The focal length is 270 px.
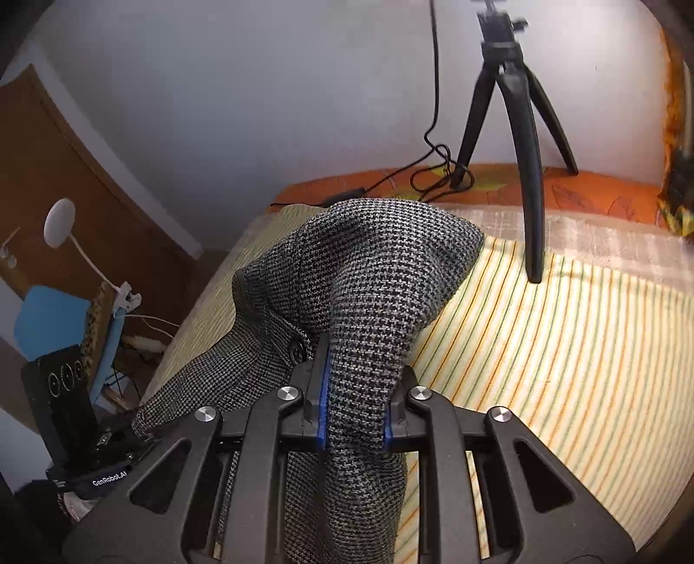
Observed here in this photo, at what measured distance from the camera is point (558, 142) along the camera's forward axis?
180 mm

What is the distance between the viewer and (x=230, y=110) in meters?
0.39

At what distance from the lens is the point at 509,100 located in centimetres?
12.6

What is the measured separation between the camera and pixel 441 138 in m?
0.27

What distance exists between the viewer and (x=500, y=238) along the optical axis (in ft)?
0.66

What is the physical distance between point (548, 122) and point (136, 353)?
1.18 meters

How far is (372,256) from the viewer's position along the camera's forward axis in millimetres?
98

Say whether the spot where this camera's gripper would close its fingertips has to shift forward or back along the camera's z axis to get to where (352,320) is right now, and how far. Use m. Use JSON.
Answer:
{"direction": "back", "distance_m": 0.044}

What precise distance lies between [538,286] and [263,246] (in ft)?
1.15

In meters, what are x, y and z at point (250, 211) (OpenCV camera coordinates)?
(-0.282, -0.187, 0.728)

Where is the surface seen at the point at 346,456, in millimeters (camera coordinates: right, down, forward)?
(0, 54, 68)

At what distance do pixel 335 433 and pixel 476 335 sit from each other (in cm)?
13.4

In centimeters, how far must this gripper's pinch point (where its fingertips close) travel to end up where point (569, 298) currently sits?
15.9

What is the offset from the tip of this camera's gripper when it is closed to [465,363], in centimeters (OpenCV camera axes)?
(7.7, 2.2, 3.2)

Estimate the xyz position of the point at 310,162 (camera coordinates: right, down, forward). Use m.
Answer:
(-0.065, -0.195, 0.431)

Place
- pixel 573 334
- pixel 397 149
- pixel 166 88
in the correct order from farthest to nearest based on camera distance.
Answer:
pixel 166 88, pixel 397 149, pixel 573 334

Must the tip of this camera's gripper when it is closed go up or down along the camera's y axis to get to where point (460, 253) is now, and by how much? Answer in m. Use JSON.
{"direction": "up", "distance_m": 0.045}

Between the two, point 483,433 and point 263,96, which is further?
point 263,96

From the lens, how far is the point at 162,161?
0.73 metres

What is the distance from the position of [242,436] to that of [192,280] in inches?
67.14

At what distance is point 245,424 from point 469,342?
153 mm

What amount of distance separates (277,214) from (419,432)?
42.8cm

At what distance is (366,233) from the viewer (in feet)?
0.35

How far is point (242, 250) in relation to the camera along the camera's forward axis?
0.42m

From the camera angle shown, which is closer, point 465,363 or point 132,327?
point 465,363

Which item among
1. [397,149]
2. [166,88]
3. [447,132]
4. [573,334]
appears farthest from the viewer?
[166,88]

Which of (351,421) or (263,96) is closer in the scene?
(351,421)
